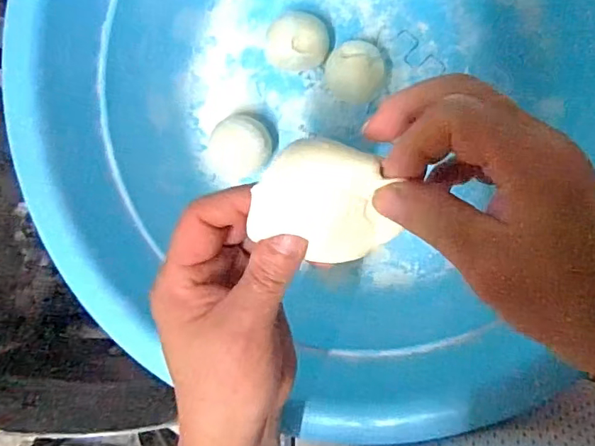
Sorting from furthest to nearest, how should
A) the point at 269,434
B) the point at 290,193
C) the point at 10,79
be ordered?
the point at 10,79 → the point at 269,434 → the point at 290,193

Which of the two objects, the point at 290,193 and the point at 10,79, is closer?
the point at 290,193

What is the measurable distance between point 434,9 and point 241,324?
1.217 ft

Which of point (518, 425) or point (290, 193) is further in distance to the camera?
point (518, 425)

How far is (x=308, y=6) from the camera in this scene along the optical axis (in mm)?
503

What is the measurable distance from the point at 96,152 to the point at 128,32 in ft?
0.365

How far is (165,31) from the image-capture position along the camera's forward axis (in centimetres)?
49.0

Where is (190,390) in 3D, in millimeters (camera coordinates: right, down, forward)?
(-52, 83, 270)

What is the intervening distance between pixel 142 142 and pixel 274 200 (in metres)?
0.283

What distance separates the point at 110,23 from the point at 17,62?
8.3cm

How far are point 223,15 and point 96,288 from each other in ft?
0.968

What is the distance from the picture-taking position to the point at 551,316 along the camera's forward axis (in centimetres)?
20.8

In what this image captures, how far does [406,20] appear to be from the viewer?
47.7 cm

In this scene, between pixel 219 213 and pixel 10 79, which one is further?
pixel 10 79

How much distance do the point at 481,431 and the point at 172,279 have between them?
23.3 centimetres

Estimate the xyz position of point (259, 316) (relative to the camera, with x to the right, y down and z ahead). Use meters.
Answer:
(-0.018, 0.045, 0.253)

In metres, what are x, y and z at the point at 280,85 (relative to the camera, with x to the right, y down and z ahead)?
(-0.017, -0.145, 0.525)

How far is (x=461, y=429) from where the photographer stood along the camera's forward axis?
1.154 feet

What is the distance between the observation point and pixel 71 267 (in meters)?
0.415

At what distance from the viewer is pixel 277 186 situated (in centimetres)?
24.2

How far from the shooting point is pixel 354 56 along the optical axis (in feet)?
1.457

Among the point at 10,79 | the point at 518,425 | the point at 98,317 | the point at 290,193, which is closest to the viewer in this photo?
the point at 290,193

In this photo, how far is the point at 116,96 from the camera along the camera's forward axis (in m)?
0.459
